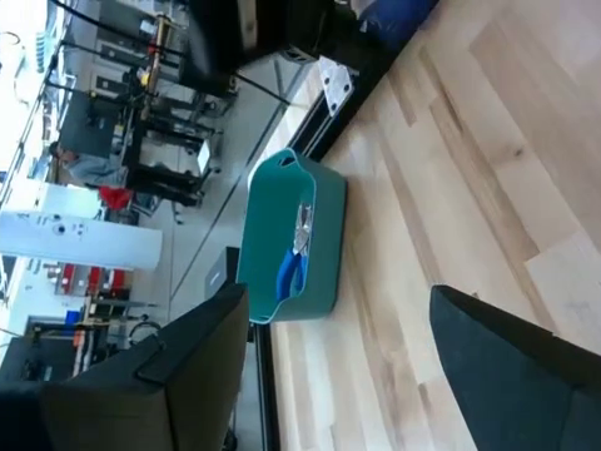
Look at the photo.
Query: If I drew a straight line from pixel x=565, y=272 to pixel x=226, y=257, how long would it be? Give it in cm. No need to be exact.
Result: 281 centimetres
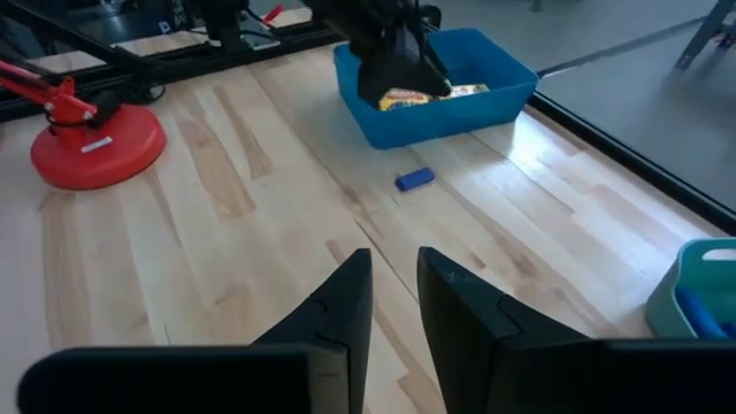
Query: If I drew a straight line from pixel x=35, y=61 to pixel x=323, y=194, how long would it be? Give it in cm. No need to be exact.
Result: 60 centimetres
